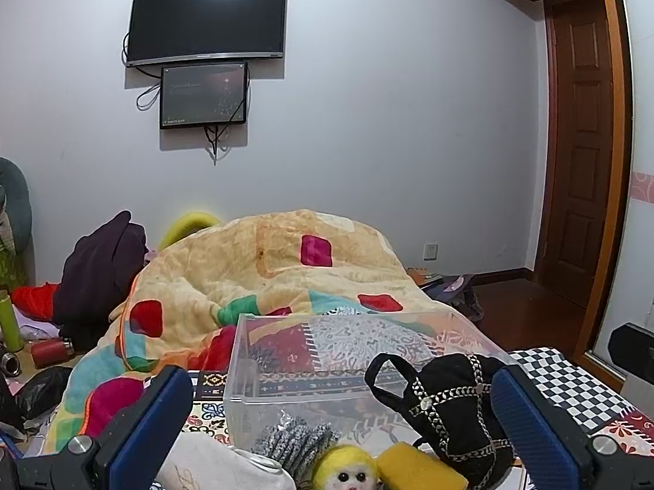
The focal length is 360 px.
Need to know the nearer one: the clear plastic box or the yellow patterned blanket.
Pretty sure it's the clear plastic box.
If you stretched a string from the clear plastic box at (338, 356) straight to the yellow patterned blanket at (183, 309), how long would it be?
Looks like 0.452 m.
